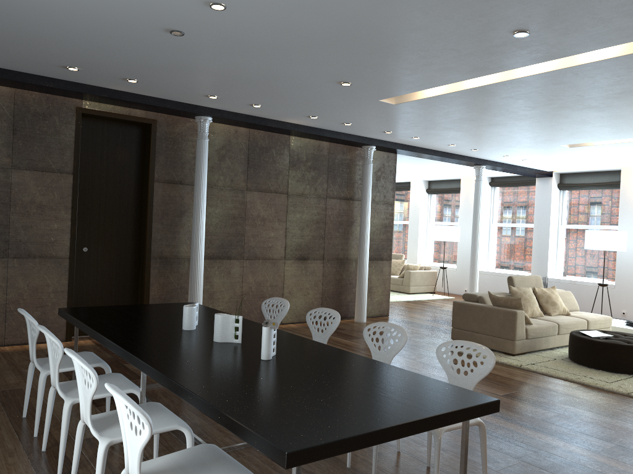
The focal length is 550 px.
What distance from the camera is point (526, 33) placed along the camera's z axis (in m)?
3.99

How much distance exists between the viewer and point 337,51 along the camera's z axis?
463cm

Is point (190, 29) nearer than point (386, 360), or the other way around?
point (386, 360)

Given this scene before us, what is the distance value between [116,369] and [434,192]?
1120 cm

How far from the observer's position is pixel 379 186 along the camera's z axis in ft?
31.2

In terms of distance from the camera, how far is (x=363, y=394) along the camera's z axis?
2.53m

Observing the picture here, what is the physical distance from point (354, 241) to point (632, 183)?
584 cm

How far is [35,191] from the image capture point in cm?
628

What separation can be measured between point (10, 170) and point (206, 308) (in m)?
3.05

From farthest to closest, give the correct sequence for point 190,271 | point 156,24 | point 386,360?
point 190,271, point 156,24, point 386,360

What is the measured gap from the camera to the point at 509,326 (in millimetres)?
6890

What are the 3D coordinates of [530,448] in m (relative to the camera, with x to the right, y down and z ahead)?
(1.52, 1.50, 3.90)

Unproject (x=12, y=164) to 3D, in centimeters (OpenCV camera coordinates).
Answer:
(-340, -81, 614)

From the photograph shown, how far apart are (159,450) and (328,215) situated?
5.72m

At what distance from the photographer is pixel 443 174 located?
1346 cm

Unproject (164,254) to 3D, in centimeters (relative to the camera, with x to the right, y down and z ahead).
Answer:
(-201, 23, 723)

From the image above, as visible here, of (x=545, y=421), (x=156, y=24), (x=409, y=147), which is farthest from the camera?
(x=409, y=147)

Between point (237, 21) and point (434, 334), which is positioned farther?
point (434, 334)

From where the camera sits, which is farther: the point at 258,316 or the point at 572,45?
the point at 258,316

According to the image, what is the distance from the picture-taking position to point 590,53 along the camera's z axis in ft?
15.1

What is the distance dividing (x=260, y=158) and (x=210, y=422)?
185 inches

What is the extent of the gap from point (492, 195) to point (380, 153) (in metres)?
5.30

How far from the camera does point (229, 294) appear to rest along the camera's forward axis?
7839mm
